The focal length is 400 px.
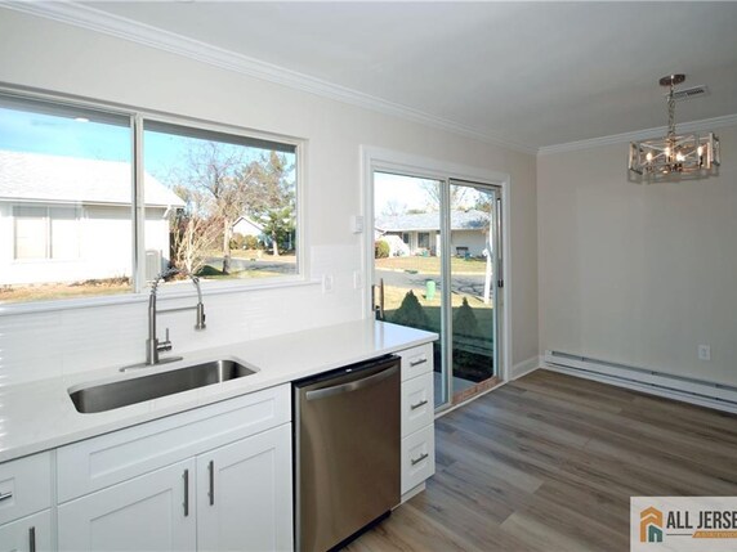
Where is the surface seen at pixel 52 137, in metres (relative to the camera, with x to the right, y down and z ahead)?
(-1.37, -0.61, 1.78)

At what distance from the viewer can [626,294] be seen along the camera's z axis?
3830mm

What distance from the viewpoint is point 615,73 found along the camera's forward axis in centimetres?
236

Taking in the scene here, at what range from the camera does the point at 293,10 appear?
1.76 meters

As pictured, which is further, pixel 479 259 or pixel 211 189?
pixel 479 259

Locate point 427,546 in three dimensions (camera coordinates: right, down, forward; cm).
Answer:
(29, 131, 192)

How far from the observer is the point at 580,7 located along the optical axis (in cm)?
170

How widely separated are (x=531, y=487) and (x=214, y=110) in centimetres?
279

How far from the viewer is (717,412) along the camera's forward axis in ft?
10.7

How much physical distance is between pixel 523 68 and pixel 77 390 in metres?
2.75

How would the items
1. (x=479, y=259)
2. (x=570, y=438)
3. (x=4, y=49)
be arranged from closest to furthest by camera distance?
(x=4, y=49), (x=570, y=438), (x=479, y=259)

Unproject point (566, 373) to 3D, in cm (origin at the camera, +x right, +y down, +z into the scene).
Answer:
(216, 107, 424)

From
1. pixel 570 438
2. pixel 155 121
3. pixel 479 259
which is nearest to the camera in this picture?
pixel 155 121

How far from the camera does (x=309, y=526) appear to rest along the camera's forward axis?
176 centimetres

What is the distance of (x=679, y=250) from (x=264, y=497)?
12.9 feet

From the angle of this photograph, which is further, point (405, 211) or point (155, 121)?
point (405, 211)

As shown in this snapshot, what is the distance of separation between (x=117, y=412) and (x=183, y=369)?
55cm

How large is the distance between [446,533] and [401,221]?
6.78 ft

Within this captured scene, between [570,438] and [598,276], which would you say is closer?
[570,438]

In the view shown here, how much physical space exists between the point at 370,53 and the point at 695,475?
318 centimetres

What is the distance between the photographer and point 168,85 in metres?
1.96

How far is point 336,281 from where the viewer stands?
2.64 metres

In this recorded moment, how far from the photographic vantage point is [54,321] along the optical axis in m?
1.72
